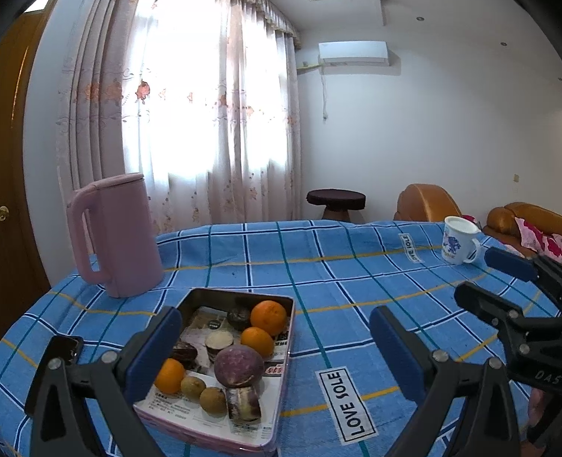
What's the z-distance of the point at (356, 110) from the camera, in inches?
about 89.0 inches
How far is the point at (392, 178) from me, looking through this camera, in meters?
about 2.312 meters
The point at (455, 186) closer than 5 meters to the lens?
yes
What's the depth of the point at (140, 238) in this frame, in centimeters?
about 35.3 centimeters
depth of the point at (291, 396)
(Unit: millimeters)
about 183 millimeters
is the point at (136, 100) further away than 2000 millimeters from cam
no
